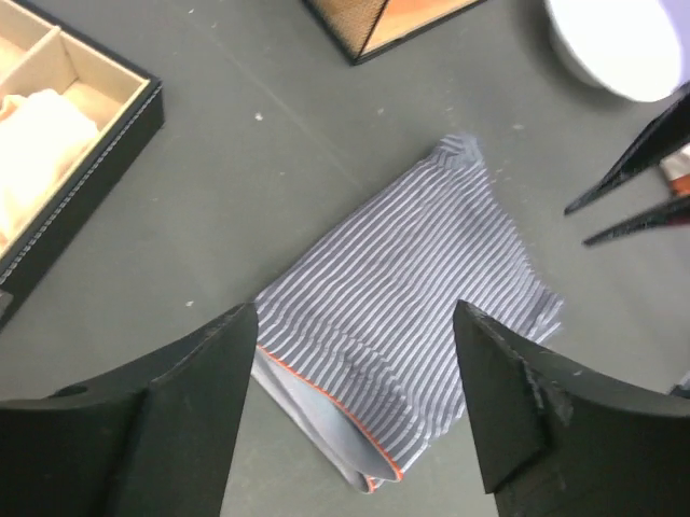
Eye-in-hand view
Which half of the frame is the worse place to drop a tool that must not touch the part of the beige cloth seen at [46, 134], left or right?
a) right
b) left
Answer:
b)
Sorting detections by x descending, would the beige cloth seen at [46, 134] come after or before an object sitting exactly at the image centre?
a) before
b) after
Answer:
b)
